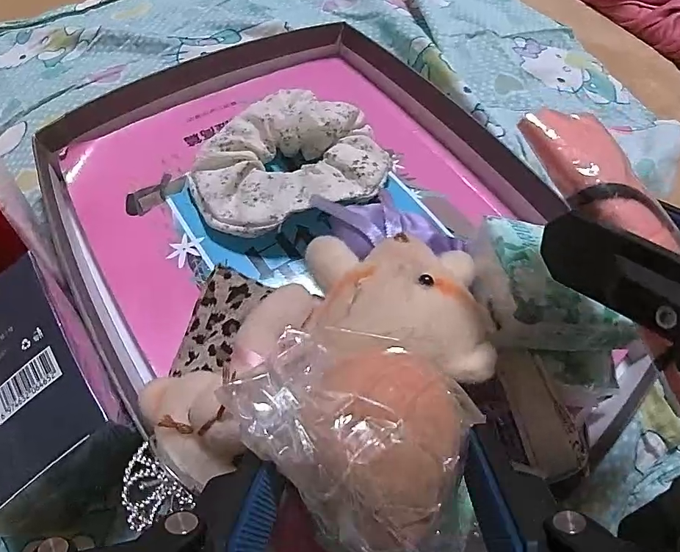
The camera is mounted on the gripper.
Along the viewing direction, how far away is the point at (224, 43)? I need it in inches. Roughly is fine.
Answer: ~13 inches.
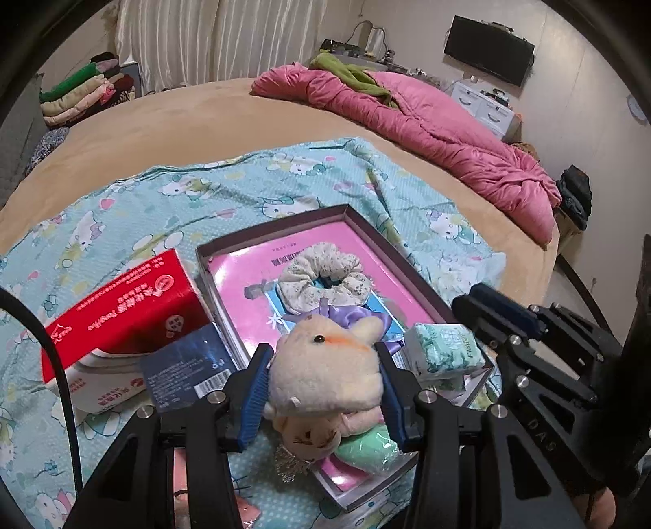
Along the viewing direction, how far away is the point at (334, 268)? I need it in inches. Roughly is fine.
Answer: ~11 inches.
